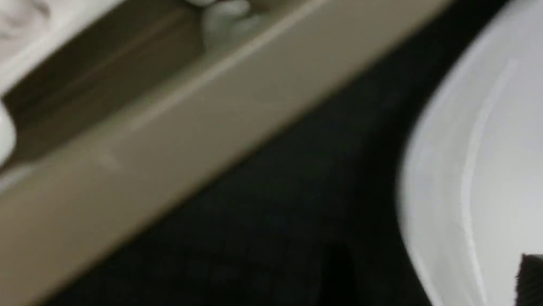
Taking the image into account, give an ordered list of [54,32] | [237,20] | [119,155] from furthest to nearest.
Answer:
[237,20] → [54,32] → [119,155]

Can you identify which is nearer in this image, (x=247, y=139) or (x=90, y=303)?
(x=247, y=139)

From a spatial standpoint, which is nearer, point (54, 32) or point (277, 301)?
point (54, 32)

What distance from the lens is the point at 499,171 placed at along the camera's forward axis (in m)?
0.17

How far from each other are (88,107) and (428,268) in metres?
0.12

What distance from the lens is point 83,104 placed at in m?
0.14

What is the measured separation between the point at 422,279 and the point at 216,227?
0.240ft

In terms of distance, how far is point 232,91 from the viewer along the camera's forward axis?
0.06 metres

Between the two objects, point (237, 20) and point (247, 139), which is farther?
point (237, 20)

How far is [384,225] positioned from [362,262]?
1.5cm

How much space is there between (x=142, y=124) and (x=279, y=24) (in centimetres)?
2.2

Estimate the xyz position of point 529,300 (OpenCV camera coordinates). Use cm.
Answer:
(5.8, 3.3, 11.1)

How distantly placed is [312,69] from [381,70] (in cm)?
10.7

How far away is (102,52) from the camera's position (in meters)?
0.14

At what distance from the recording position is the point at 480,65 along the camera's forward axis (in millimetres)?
170

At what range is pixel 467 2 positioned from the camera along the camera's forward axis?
6.82 inches

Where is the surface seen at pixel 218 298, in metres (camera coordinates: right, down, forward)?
(-0.017, 0.047, 0.156)

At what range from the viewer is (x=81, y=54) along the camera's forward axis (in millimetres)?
140

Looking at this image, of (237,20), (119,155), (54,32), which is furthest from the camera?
(237,20)

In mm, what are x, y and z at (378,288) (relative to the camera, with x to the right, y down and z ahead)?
(37, 47, 168)

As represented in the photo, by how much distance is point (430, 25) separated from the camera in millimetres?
171

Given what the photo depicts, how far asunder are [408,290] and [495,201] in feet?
0.14

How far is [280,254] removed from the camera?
0.526 feet
